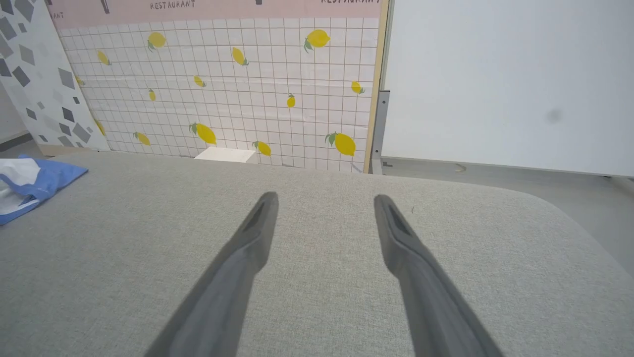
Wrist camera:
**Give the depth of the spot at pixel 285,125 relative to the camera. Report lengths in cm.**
95.1

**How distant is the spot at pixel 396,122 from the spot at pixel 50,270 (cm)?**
106.8

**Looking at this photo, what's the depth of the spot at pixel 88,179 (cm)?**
41.9

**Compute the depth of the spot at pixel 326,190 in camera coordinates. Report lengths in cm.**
39.4

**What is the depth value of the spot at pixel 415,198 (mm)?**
382

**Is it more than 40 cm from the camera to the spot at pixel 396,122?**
yes

